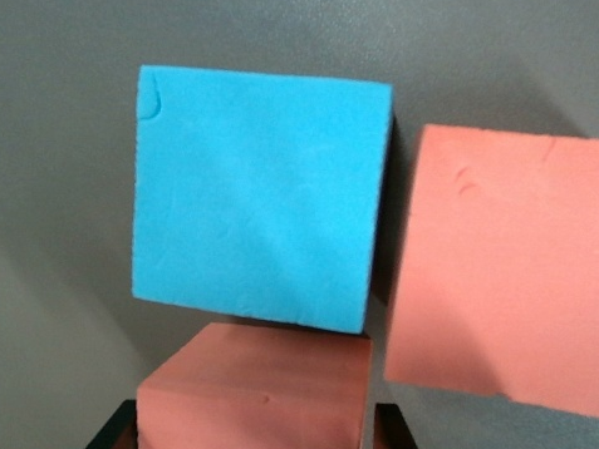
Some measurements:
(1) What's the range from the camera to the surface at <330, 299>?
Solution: 11.6 centimeters
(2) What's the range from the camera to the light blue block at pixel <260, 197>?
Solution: 11.7 centimeters
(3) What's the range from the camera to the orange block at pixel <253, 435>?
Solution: 12.3 centimeters
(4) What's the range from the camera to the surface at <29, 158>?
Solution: 19.5 centimeters
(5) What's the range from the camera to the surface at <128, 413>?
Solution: 13.9 centimeters
